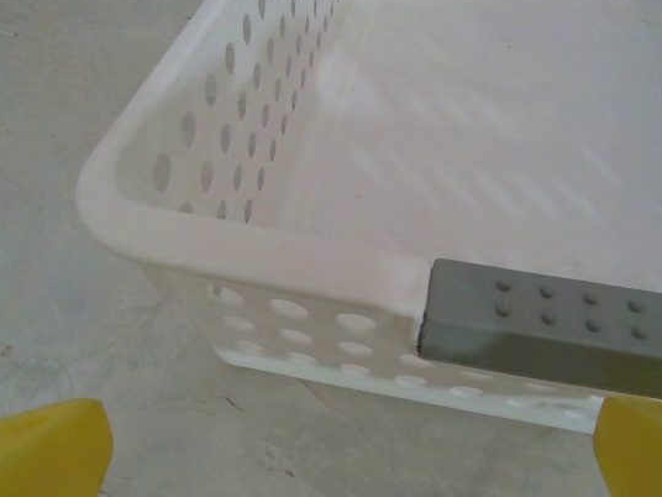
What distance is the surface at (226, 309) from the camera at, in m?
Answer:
It's about 0.111 m away.
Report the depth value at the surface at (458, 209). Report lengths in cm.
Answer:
Somewhere near 18.6 cm.
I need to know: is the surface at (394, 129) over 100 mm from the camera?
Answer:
yes
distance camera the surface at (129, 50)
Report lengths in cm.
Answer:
26.2 cm, roughly.
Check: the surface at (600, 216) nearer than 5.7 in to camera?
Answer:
no
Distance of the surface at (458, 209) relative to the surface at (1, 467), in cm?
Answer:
~15.7 cm
